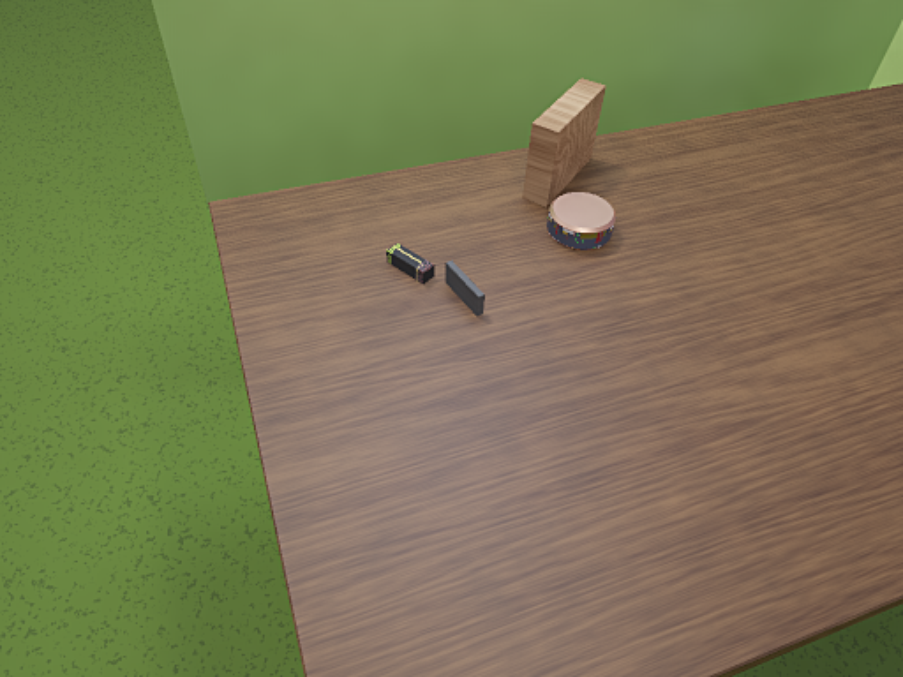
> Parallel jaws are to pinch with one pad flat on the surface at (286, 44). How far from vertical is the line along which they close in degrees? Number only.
90
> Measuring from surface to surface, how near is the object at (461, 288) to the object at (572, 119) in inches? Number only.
7.8
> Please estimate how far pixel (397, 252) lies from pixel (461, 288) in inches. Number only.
3.8
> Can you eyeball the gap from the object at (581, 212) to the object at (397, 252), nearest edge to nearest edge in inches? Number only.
6.6
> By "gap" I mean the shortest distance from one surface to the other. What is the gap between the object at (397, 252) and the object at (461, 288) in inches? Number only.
0.6
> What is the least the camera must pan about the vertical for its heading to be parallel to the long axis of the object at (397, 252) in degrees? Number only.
51
